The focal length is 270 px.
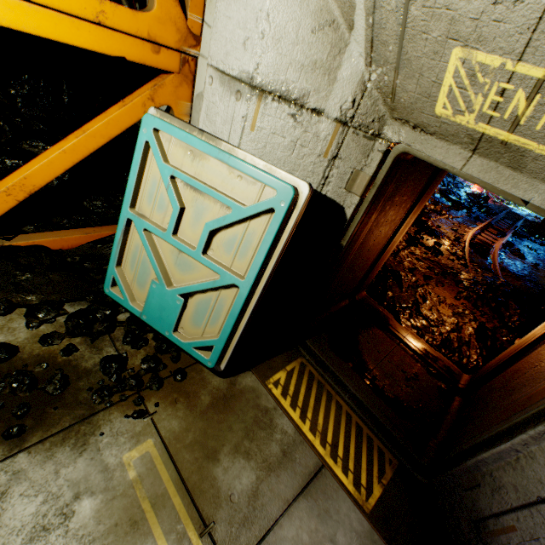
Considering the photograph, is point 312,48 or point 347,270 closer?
point 312,48

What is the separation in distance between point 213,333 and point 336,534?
190 cm

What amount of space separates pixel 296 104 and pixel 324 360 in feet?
8.79

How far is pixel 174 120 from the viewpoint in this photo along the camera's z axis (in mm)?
2318

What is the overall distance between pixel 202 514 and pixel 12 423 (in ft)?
5.20

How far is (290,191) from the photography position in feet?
6.56

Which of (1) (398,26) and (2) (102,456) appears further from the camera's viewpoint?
(2) (102,456)

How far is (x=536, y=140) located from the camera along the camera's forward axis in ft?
4.76

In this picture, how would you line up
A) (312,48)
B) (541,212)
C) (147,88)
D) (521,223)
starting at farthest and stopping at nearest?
(521,223)
(147,88)
(312,48)
(541,212)

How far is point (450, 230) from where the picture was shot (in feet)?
30.1

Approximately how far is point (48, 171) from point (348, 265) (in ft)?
11.4

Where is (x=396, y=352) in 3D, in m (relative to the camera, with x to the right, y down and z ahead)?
(1.75, 1.14, 3.86)

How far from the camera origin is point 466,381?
3.71m

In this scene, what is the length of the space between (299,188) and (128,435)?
2.42 meters

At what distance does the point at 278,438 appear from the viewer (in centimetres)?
257

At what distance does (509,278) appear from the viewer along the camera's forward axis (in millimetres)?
7445

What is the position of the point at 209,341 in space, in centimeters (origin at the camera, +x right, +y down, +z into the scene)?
(-60, 66, 258)

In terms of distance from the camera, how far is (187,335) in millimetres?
2754

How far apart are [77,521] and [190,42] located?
14.1 ft

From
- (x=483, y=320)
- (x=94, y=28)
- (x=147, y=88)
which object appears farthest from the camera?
(x=483, y=320)

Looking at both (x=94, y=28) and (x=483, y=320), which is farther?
(x=483, y=320)

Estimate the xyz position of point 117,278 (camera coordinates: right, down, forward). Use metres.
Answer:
(-1.60, 0.06, 2.82)

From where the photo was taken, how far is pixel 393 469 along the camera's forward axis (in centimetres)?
262
